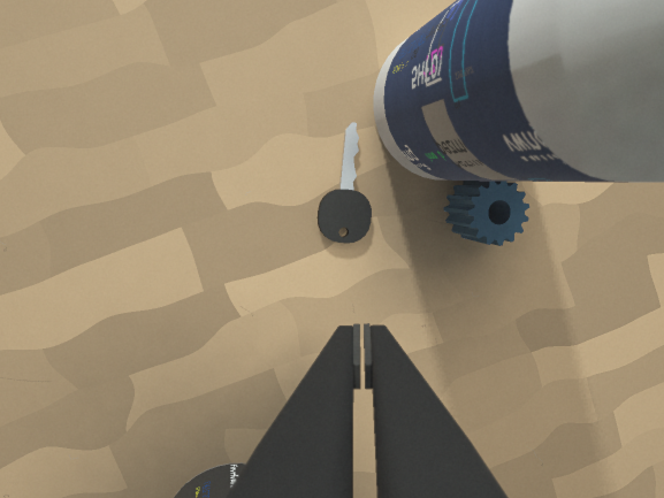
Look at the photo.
Input: Estimate how far from the lens the bottle at (x=613, y=75) is. (Unit: cm) Leave out the unit.
Output: 8.9
Input: The bottle at (x=613, y=75) and the key at (x=345, y=199): distance, in cm? Leave out the unit.
Output: 13.0
Input: Could you tell me how far apart the surface at (x=79, y=297) and the gear at (x=475, y=207) really are, in cm? Leave out the unit.
Output: 15.1
Input: How far is the surface at (x=395, y=178) to the surface at (x=302, y=113), in cm? Leave out the unit.
Output: 4.6
Input: how far between the surface at (x=32, y=138) and the surface at (x=58, y=349)
(Unit: cm) Leave out the unit.
Output: 7.6
